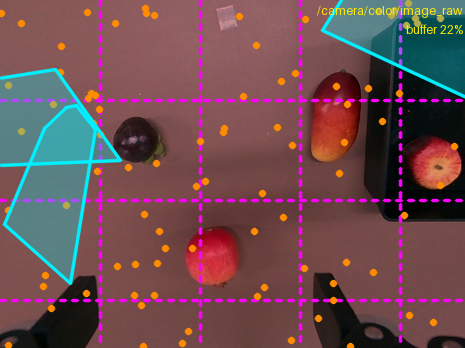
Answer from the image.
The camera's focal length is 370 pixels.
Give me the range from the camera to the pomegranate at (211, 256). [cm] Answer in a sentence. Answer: The depth is 50 cm.
